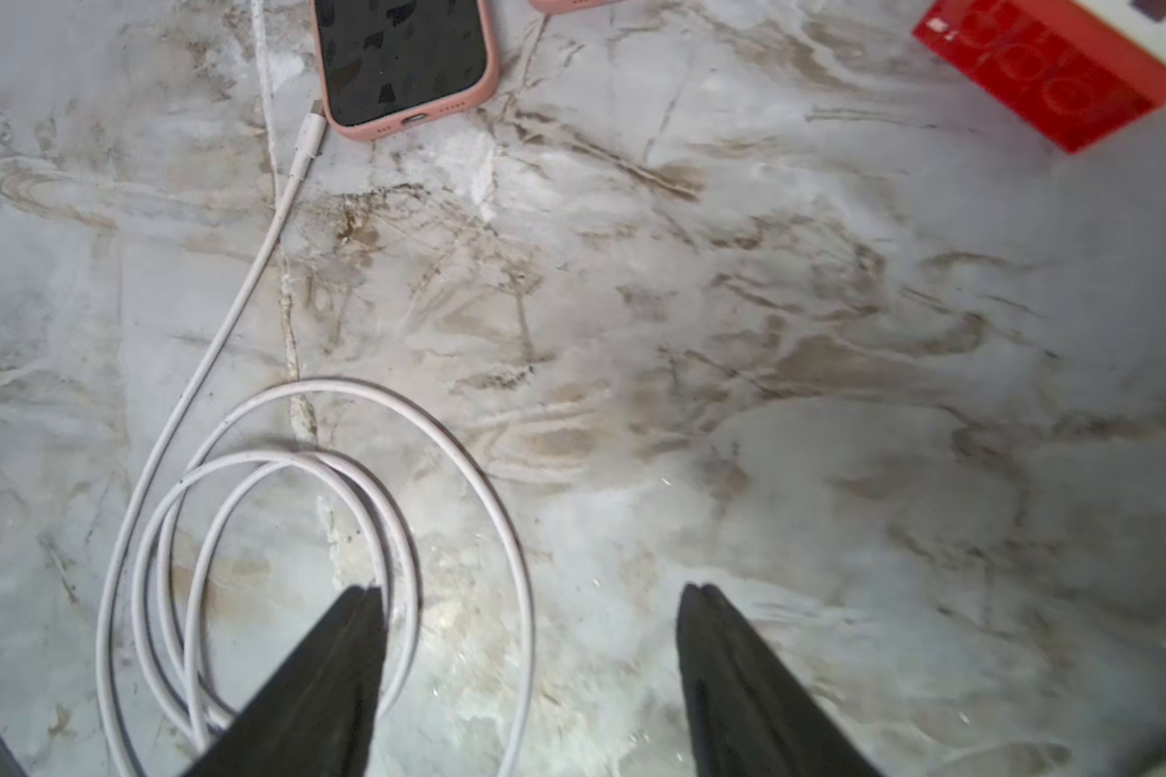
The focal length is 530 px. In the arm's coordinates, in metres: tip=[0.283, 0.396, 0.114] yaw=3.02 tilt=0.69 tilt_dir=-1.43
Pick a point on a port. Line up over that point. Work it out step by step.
Port: at (415, 120)
Going straight down, the gripper lands at: (593, 521)
Gap right in the image ≈ -0.069 m
Gap up in the image ≈ 0.143 m
Image right, in the arm's axes = (cos(yaw), sin(yaw)) = (cos(3.02), sin(3.02)) = (-0.993, 0.121)
Image up, in the arm's axes = (-sin(yaw), cos(yaw)) = (-0.121, -0.993)
Move = gap right · image right + gap up · image up = -0.069 · (-0.993, 0.121) + 0.143 · (-0.121, -0.993) = (0.051, -0.150) m
Goal = tip + move = (0.283, 0.396) + (0.051, -0.150) = (0.334, 0.246) m
Distance to move = √(0.051² + (-0.150)²) = 0.158 m
Already lined up (within 0.02 m)? 0.158 ≥ 0.02, so no
